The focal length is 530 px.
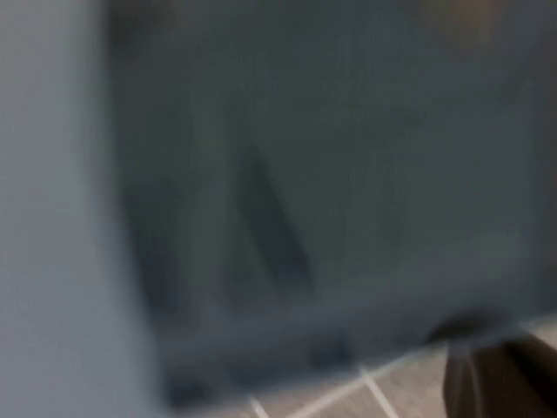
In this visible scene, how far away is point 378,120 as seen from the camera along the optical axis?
0.606 ft

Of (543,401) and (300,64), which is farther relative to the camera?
(300,64)

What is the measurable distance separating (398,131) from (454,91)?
0.89 inches

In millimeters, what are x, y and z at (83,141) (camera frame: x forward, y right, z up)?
(193, -70, 29)

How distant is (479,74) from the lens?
0.18 meters

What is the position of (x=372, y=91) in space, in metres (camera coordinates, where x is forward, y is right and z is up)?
(0.183, 0.033, 0.045)

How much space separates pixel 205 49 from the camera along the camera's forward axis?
185mm

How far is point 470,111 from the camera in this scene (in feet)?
0.60

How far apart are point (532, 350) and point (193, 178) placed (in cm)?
12.7

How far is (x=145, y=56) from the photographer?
0.613 feet

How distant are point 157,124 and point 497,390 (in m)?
0.14

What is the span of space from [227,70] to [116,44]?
0.04m

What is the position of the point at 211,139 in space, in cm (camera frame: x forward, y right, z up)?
(19.0, -2.4, 2.9)

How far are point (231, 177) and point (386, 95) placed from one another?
0.06 m

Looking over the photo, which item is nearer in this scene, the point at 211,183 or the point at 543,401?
the point at 543,401

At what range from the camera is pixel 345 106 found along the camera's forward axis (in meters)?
0.18

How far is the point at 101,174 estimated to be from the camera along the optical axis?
19.4 cm

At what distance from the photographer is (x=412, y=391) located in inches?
7.66

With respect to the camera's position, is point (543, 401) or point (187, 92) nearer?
point (543, 401)

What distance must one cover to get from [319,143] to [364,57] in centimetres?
3.2

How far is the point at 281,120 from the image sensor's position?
0.19m
